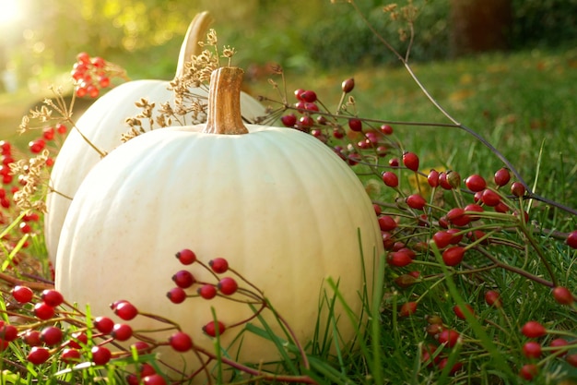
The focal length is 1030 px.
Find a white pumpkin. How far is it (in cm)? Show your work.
Pixel: (219, 217)
Edge pixels: (64, 228), (374, 222)
Span in pixels = √((374 − 64)² + (228 − 222)²) = 310 px
Actual span ≈ 20.4 cm
Depth = focal length × actual span / span in pixels = 1030 × 20.4 / 310 = 67.8 cm
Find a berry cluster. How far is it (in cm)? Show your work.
Pixel: (93, 75)
Edge pixels: (72, 78), (123, 69)
Span in pixels = √((123 − 72)² + (78 − 69)²) = 52 px
Actual span ≈ 4.8 cm
Depth = focal length × actual span / span in pixels = 1030 × 4.8 / 52 = 95.1 cm
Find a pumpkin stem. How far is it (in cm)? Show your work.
Pixel: (225, 102)
Edge pixels: (224, 134), (227, 66)
Span in pixels = √((227 − 224)² + (134 − 66)²) = 68 px
Actual span ≈ 4.9 cm
Depth = focal length × actual span / span in pixels = 1030 × 4.9 / 68 = 74.2 cm
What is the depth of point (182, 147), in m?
0.702
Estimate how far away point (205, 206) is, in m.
0.667
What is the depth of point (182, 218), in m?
0.666
